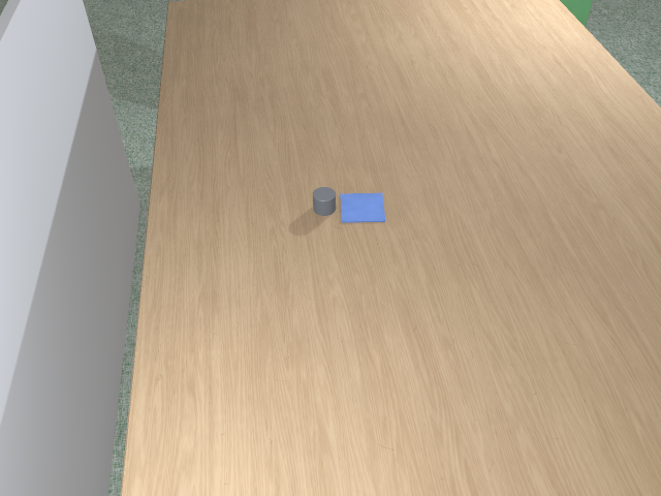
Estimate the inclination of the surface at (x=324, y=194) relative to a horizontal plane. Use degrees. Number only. 1
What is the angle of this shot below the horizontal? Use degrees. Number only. 44
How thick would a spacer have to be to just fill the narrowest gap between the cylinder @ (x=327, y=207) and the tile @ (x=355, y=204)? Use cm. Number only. 0.8
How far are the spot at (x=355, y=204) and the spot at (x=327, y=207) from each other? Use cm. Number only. 5.0
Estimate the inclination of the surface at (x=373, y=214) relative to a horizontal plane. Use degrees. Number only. 0
